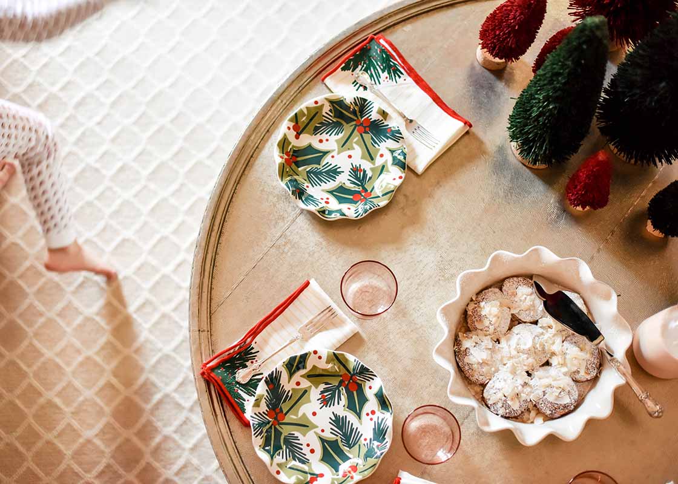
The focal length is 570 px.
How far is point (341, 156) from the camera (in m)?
1.12
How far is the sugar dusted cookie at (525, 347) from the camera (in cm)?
96.7
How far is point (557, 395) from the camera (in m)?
0.95
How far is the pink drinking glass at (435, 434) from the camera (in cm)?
101.3
